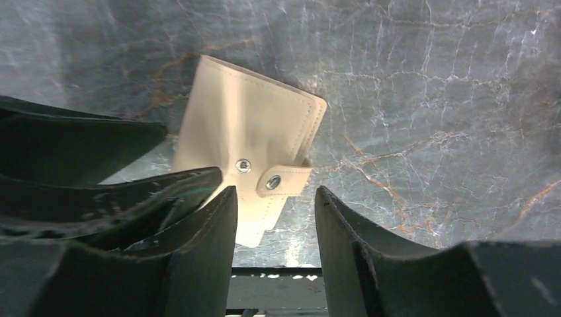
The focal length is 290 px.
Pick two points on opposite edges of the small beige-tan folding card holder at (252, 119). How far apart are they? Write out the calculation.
True size ≈ 8.3 cm
Edges: (179, 134), (307, 178)
Size in the image = √((307 − 179)² + (178 − 134)²) = 135 px
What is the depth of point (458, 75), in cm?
18.7
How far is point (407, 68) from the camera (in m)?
0.18
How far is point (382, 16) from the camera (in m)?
0.17
